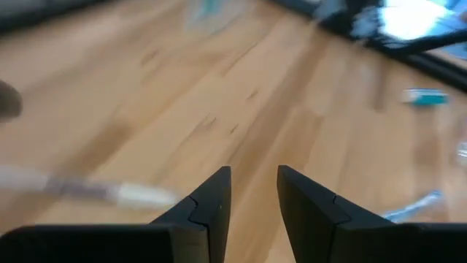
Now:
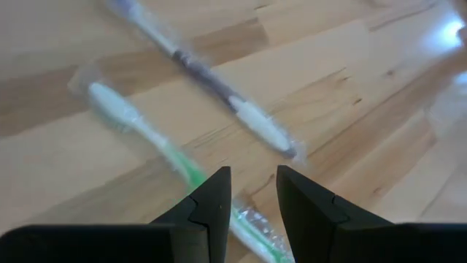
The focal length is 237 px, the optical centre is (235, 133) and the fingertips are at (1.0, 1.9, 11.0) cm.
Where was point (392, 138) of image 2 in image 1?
[280, 138]
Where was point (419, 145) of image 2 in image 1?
[308, 131]
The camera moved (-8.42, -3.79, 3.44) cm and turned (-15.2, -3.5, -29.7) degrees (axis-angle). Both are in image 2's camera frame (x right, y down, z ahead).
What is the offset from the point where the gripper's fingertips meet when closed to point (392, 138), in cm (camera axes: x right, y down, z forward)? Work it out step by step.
Match in image 1: (280, 138)
Lens distortion: small
With the camera's turn undone = (280, 138) rotated by (15.2, 3.5, 29.7) degrees = (303, 103)
Shift in x = 303 - 392 = -89 px
Pixels from centre = 303 - 235 = 68 px
Depth = (focal length × move right - pixels from centre × move ahead) / shift = (237 × (-8.42) - 68 × 3.44) / (-89) = (-1995.54 - 233.92) / (-89) = -2229.46 / (-89) = 25.1 cm
Right of the camera ≈ 16.9 cm
Down from the camera ≈ 0.5 cm
From the fingertips = (right, down, depth) - fingertips = (16.9, 0.5, 25.1) - (1.0, 1.9, 11.0) = (15.9, -1.4, 14.1) cm
If I closed now, would that point be between the fingertips? no
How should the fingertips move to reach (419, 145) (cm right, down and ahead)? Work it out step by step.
Match in image 1: (308, 131)
Lens distortion: small
With the camera's turn undone = (308, 131) rotated by (15.2, 3.5, 29.7) degrees = (332, 111)
Shift in x = 332 - 419 = -87 px
Pixels from centre = 332 - 235 = 97 px
Depth = (focal length × move right - pixels from centre × move ahead) / shift = (237 × (-8.42) - 97 × 3.44) / (-87) = (-1995.54 - 333.68) / (-87) = -2329.22 / (-87) = 26.8 cm
Right of the camera ≈ 21.1 cm
Down from the camera ≈ 1.4 cm
From the fingertips = (right, down, depth) - fingertips = (21.1, 1.4, 26.8) - (1.0, 1.9, 11.0) = (20.1, -0.5, 15.8) cm
If I closed now, would that point be between the fingertips? no
